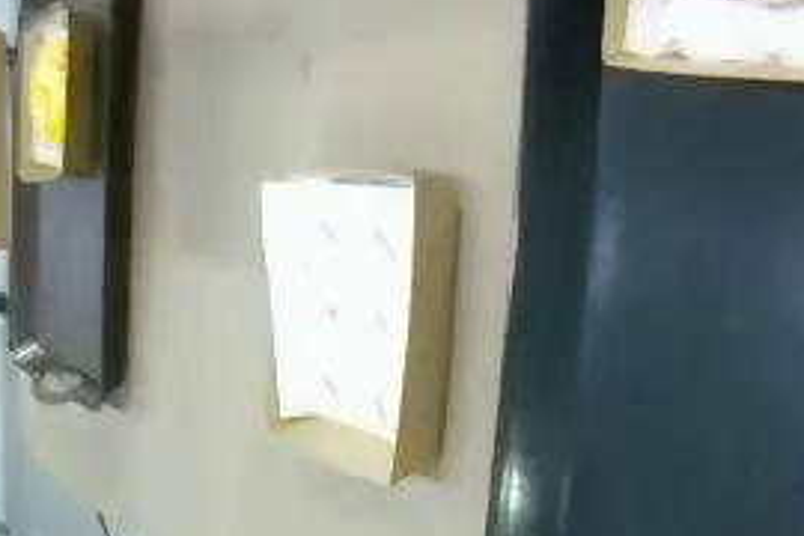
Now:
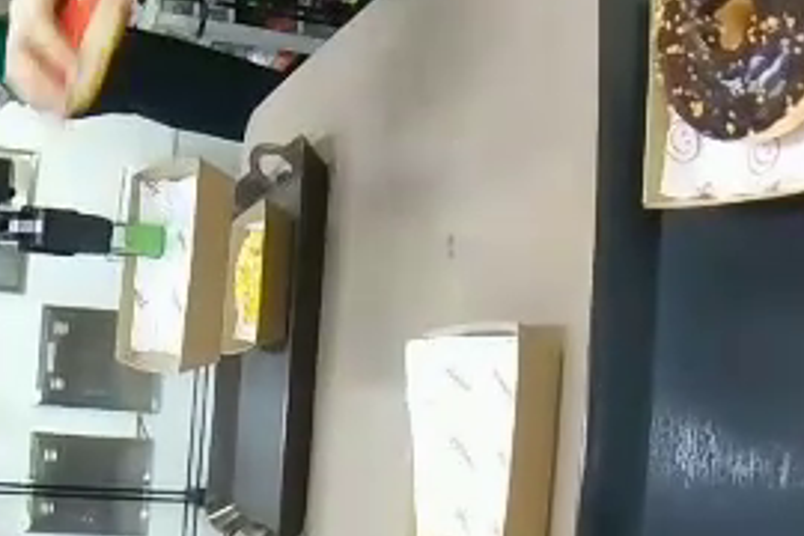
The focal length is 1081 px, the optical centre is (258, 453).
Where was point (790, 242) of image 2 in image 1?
[783, 123]
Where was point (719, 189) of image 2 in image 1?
[693, 48]
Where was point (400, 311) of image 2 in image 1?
[241, 143]
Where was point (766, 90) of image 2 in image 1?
out of view
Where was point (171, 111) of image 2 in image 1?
out of view
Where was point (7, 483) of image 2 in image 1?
out of view
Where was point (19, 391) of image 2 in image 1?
out of view
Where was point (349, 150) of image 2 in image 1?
out of view
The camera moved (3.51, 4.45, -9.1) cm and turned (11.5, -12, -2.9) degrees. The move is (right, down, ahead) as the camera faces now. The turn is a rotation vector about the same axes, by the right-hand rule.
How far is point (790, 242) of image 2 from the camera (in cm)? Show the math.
Match in image 1: (783, 123)
Lens distortion: too large to triangulate
Depth by eye ≈ 37.9 cm
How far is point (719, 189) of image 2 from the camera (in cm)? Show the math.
Match in image 1: (693, 48)
Lens distortion: too large to triangulate
Depth by eye ≈ 39.4 cm
